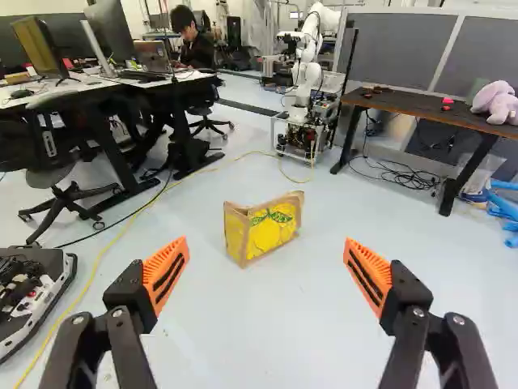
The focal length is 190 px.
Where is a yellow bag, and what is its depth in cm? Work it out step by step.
Position in the image: (275, 232)
Opposite edges: (224, 235), (300, 224)
Size in pixels = √((300 − 224)² + (235 − 224)²) = 77 px
Physical size ≈ 45.7 cm
Depth = focal length × physical size / size in pixels = 190 × 45.7 / 77 = 112.8 cm
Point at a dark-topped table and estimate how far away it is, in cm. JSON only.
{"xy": [422, 112], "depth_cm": 118.5}
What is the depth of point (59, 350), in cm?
8.5
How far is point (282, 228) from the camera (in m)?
1.151
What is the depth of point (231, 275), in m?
1.046
